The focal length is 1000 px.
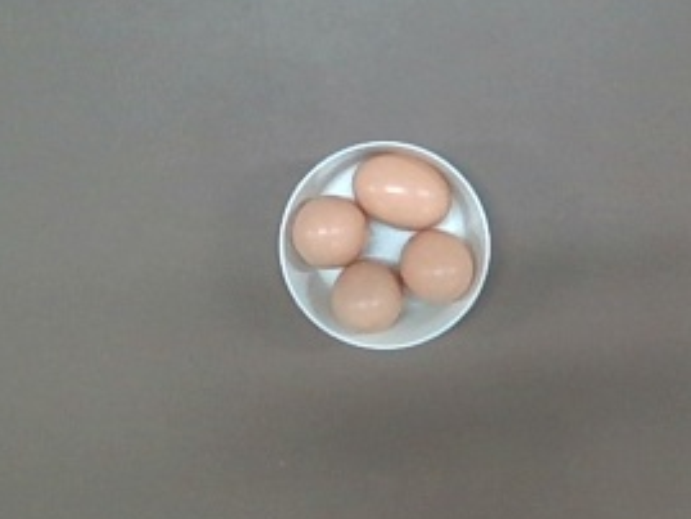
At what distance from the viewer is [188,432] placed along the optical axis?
25.28 inches

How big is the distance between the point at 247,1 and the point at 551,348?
27.9 centimetres

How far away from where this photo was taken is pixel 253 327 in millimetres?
627

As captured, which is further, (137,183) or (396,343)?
(137,183)

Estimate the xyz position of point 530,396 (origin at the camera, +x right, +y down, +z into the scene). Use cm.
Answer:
(11.7, 8.7, 62.1)

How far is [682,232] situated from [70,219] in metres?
0.374

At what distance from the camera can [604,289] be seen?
0.605 metres

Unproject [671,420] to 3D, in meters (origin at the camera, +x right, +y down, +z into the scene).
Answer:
(0.208, 0.102, 0.616)

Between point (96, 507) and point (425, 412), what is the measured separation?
8.73 inches

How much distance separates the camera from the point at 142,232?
0.621m

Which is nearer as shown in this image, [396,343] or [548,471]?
[396,343]

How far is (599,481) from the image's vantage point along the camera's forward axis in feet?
2.057

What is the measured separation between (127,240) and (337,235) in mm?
144

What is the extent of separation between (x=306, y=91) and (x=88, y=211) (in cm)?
15.3

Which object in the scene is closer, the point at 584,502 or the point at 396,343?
the point at 396,343

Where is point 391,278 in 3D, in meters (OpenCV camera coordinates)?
(0.027, 0.011, 0.568)

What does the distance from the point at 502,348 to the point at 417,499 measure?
0.375ft

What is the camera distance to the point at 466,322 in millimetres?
615

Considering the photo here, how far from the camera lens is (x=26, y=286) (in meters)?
0.633

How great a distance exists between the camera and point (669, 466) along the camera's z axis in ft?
2.039

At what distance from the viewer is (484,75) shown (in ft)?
1.931
